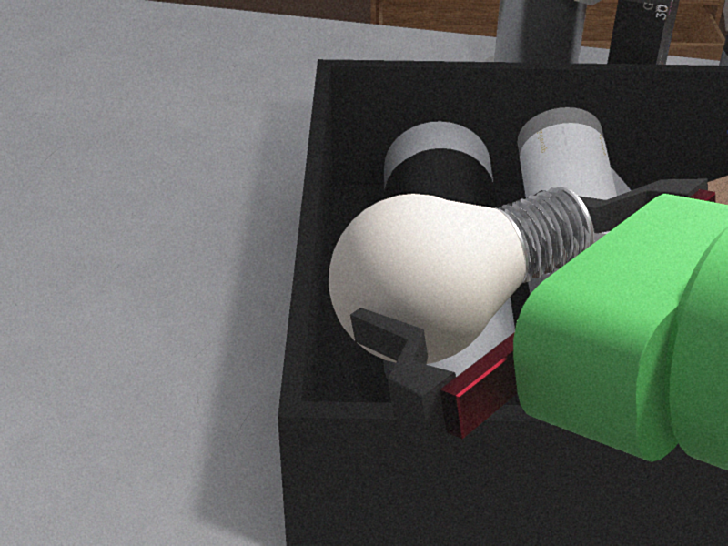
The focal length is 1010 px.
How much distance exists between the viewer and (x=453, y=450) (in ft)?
1.79

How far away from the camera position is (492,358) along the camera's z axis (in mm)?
252

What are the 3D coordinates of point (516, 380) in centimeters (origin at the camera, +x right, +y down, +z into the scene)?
(3.8, 2.7, 25.6)

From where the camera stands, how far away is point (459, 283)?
286mm

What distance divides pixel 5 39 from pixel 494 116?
0.59 m

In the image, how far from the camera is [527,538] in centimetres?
59.2

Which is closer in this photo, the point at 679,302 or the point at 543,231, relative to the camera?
the point at 679,302

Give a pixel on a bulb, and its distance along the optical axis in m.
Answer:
(451, 260), 0.286 m

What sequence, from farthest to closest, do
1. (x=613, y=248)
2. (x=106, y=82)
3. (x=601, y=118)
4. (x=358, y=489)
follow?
(x=106, y=82) > (x=601, y=118) > (x=358, y=489) > (x=613, y=248)

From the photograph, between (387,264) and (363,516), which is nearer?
(387,264)

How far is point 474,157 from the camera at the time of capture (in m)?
0.79

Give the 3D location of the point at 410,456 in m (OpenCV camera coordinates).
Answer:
(0.025, 0.099, 0.548)

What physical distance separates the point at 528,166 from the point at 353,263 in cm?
43.2

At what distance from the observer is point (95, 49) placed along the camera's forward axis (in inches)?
43.72

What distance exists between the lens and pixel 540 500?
1.868 ft

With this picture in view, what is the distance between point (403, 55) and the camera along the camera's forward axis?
1106mm

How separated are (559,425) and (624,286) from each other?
3.9 centimetres

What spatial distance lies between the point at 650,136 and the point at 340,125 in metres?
0.27
